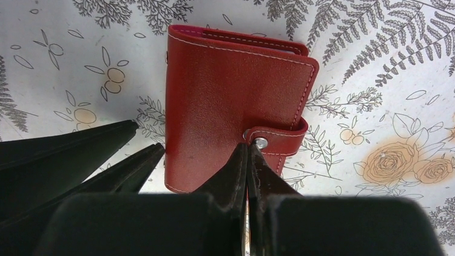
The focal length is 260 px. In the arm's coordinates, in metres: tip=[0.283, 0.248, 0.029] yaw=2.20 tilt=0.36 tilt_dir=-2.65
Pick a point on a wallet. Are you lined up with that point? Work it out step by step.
Wallet: at (240, 75)
Going straight down, the gripper lands at: (246, 126)
Offset right in the picture ≈ -0.004 m
Offset up in the picture ≈ 0.042 m
Picture right, in the arm's axes = (cos(yaw), sin(yaw)) = (cos(2.20), sin(2.20)) = (-0.589, 0.808)
Picture up, in the arm's axes = (-sin(yaw), cos(yaw)) = (-0.808, -0.589)
Move = offset right * picture right + offset up * picture up = -0.004 * (-0.589, 0.808) + 0.042 * (-0.808, -0.589) = (-0.032, -0.028) m
New position = tip + move = (0.283, 0.248) + (-0.032, -0.028) = (0.251, 0.220) m
Length of the move = sqrt((-0.032)^2 + (-0.028)^2) = 0.043 m
Lined up (within 0.02 m)? 0.043 >= 0.02, so no
